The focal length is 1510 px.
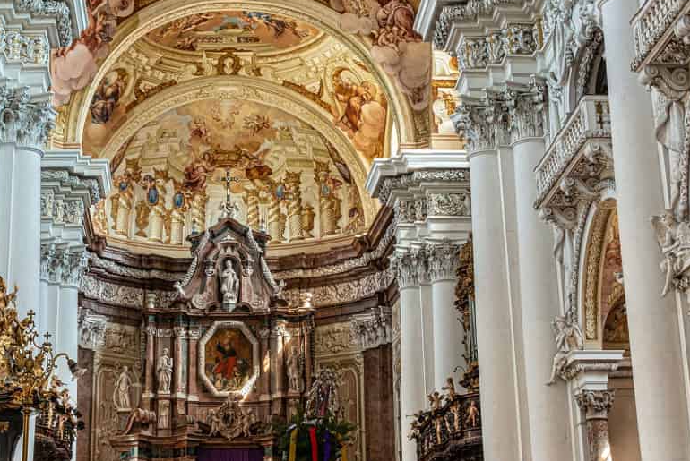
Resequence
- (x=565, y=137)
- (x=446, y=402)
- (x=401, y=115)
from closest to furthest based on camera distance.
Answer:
(x=565, y=137), (x=446, y=402), (x=401, y=115)

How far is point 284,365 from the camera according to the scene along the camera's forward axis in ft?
117

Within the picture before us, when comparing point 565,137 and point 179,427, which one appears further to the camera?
point 179,427

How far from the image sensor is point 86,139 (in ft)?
112

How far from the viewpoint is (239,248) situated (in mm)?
36083

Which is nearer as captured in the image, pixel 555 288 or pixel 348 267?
pixel 555 288

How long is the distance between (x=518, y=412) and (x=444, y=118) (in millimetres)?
10514

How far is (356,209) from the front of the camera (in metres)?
36.5

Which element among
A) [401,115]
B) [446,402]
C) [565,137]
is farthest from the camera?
[401,115]

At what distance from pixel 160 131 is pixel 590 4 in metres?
19.7

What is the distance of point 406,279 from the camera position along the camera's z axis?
97.4 ft

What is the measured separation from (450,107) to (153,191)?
9.66m

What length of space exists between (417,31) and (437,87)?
3.96 m

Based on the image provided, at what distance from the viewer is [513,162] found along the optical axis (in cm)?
2257

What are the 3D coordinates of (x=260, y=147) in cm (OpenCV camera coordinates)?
(-212, -209, 3765)

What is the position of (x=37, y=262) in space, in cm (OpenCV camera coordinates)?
(-484, 51, 2360)

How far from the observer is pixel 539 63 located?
72.5ft

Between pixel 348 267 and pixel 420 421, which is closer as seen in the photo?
pixel 420 421

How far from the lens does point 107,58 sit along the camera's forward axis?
103ft

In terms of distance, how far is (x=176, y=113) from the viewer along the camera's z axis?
37029 mm

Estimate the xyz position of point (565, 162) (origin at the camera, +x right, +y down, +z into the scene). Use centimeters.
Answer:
(280, -87, 1932)

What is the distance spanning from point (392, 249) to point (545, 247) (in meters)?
11.4

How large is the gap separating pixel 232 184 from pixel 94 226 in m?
4.34
